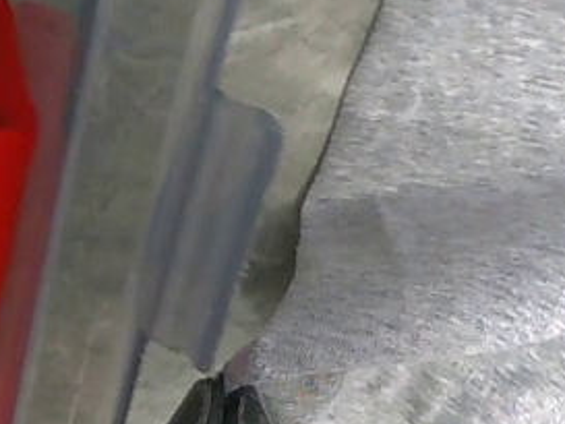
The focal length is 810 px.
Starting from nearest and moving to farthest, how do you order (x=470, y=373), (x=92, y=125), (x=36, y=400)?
1. (x=92, y=125)
2. (x=36, y=400)
3. (x=470, y=373)

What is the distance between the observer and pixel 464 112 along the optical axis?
8.53 inches

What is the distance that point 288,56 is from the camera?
198mm

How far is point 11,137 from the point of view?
0.113m

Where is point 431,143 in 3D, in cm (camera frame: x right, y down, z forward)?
(3.9, -1.8, 21.7)

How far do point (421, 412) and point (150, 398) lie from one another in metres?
0.081

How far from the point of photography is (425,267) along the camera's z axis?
217 millimetres

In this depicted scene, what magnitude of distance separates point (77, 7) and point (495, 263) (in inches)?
4.90

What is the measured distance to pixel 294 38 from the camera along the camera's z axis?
0.197 metres

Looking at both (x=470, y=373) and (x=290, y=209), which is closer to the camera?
(x=290, y=209)

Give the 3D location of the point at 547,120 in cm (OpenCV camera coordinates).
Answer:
(7.2, -2.4, 22.5)

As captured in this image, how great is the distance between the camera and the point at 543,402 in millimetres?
246

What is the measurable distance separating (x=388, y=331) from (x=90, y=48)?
0.338ft

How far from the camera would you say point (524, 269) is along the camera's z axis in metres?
0.222

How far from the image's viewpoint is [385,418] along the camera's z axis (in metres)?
0.241

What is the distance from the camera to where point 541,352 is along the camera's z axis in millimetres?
240

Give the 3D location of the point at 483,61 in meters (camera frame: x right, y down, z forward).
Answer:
(0.051, -0.038, 0.213)

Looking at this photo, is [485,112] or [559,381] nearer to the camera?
[485,112]

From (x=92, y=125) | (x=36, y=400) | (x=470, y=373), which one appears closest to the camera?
(x=92, y=125)

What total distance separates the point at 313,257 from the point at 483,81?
0.207 feet

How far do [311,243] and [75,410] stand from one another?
0.258ft

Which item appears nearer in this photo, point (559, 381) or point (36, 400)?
point (36, 400)

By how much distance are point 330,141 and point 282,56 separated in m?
0.026
